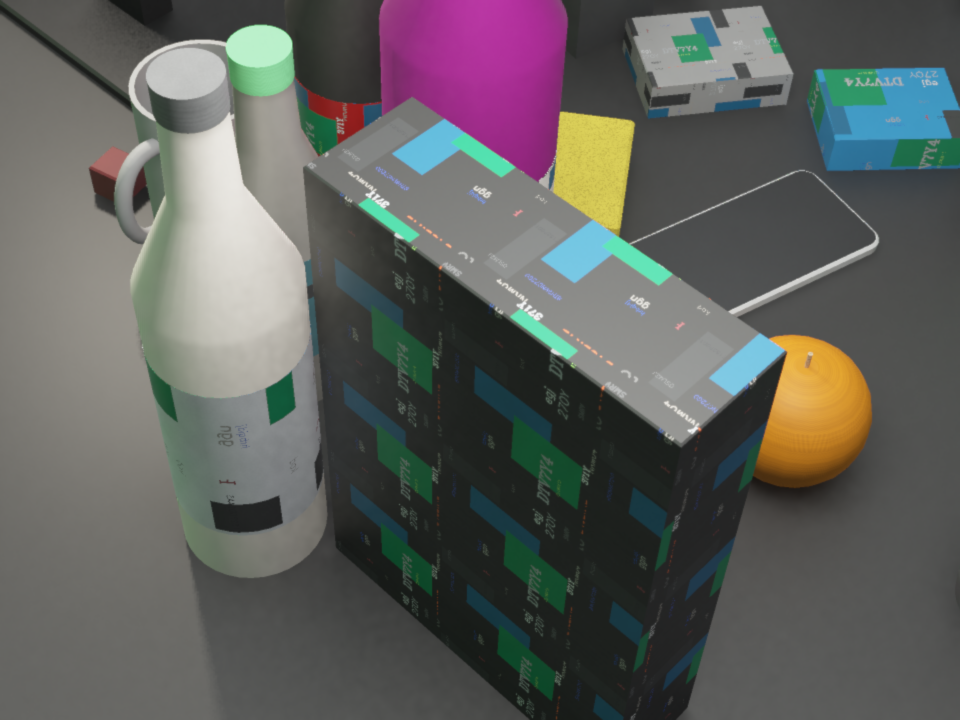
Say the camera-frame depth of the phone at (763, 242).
The phone at (763, 242) sits about 0.940 meters away.

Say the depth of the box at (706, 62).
The box at (706, 62) sits about 1.017 meters away.

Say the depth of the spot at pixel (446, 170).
The spot at pixel (446, 170) sits about 0.591 meters away.

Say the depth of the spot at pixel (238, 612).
The spot at pixel (238, 612) sits about 0.776 meters away.

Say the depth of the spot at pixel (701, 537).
The spot at pixel (701, 537) sits about 0.592 meters away.

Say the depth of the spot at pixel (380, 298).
The spot at pixel (380, 298) sits about 0.606 meters away.

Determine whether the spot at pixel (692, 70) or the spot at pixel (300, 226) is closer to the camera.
Closer: the spot at pixel (300, 226)

